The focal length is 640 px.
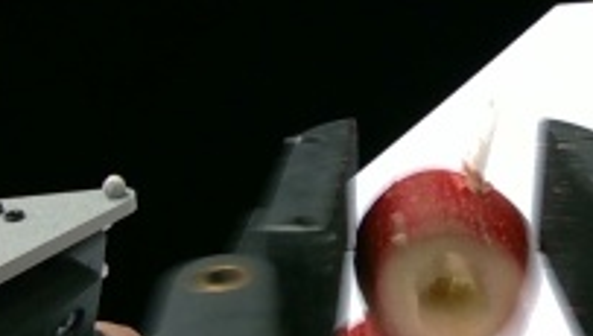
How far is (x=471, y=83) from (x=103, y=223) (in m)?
0.428

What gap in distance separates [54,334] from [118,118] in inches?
46.94

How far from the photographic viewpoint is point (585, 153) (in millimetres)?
87

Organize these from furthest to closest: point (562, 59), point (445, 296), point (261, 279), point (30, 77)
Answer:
point (30, 77)
point (562, 59)
point (445, 296)
point (261, 279)

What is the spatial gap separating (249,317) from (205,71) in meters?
1.304

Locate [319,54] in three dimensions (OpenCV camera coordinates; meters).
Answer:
(0.055, -0.252, 1.402)

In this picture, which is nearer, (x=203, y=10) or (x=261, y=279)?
(x=261, y=279)

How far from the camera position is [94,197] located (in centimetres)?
17.6

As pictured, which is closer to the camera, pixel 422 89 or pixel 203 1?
pixel 203 1

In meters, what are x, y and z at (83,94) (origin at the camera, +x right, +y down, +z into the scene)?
(-0.402, -0.143, 1.287)

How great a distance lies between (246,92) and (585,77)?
1005 mm

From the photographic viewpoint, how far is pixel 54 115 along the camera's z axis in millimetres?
1280

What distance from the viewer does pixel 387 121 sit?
148.1cm

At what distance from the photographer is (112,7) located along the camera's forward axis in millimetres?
1263

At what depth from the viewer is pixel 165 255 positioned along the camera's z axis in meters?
1.395

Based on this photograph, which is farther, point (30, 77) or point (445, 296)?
point (30, 77)

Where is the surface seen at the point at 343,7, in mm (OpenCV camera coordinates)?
(106, -357, 1393)

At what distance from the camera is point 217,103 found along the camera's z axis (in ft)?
4.469

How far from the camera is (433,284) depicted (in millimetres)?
92

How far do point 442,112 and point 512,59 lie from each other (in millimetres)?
78

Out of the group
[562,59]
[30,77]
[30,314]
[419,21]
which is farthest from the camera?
[419,21]

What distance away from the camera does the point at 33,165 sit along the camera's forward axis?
1.291 metres
